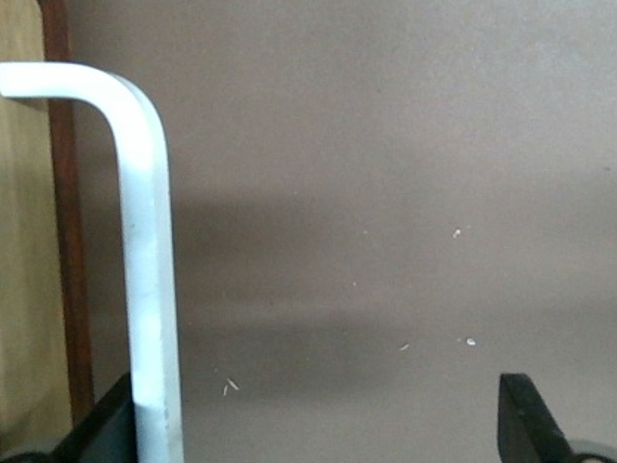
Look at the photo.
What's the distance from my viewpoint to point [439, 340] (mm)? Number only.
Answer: 276
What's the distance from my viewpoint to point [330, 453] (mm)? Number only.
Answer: 293
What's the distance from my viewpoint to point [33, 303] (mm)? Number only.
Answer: 148
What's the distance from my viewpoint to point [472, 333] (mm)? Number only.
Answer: 274
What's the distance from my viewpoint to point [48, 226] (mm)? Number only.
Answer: 151
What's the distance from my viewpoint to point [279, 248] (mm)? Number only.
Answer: 277
